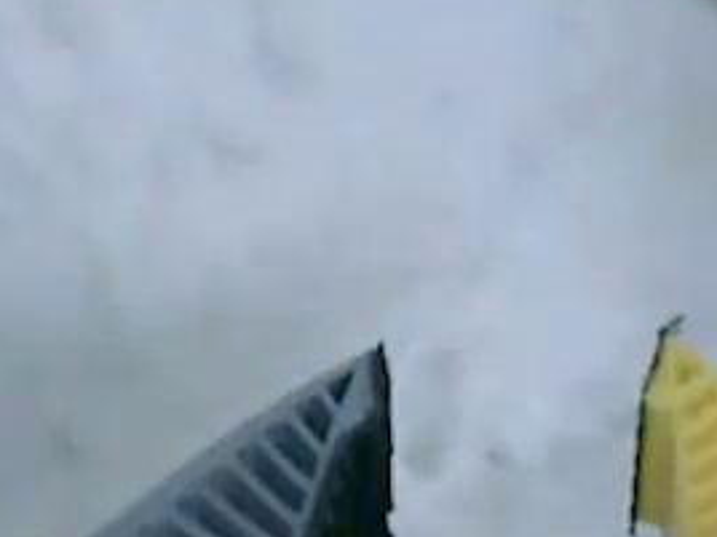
Euclidean the surface at [662, 217]–the surface at [333, 439]	9 cm
Euclidean the surface at [62, 484]–the surface at [153, 423]	2 cm
Euclidean the surface at [309, 118]–the surface at [236, 6]	2 cm
